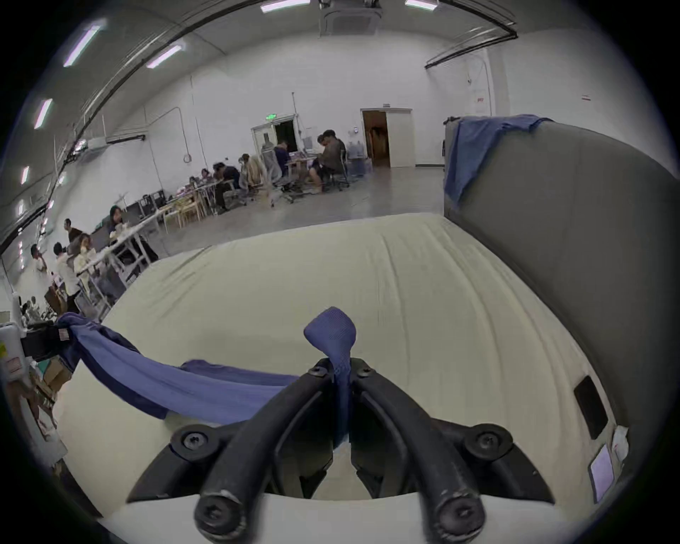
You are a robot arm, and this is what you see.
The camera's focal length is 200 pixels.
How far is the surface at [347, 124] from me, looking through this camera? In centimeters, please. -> 524.2
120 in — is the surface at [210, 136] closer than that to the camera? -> no
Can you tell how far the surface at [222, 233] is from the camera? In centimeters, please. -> 283.6
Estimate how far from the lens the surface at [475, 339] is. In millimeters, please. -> 376
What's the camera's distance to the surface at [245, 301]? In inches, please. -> 23.5
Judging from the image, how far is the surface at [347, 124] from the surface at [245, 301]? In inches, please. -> 262.2
